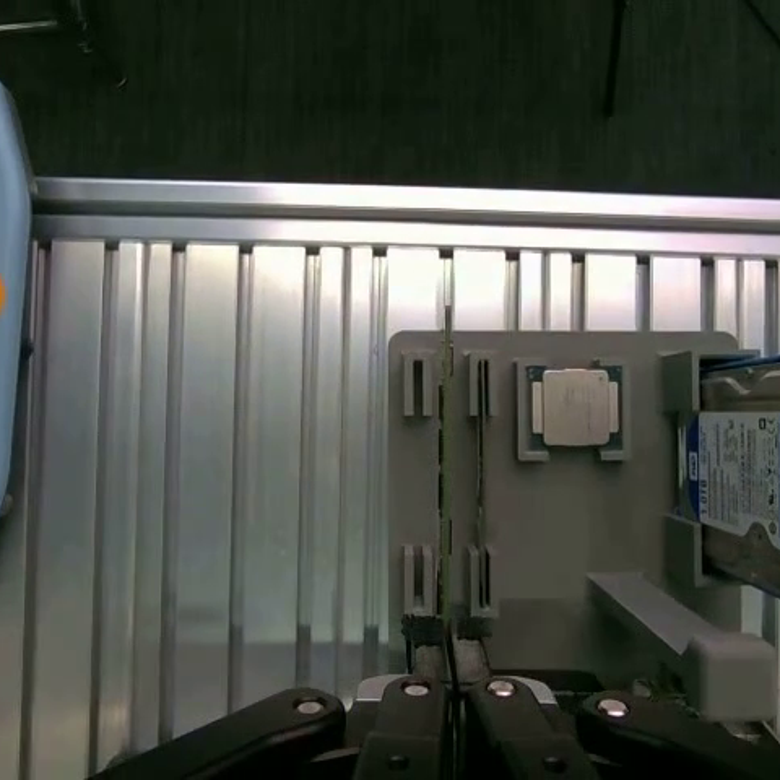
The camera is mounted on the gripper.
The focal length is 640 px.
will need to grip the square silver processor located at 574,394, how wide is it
Something like 3.9cm.
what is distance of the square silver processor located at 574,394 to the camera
36.0cm from the camera.
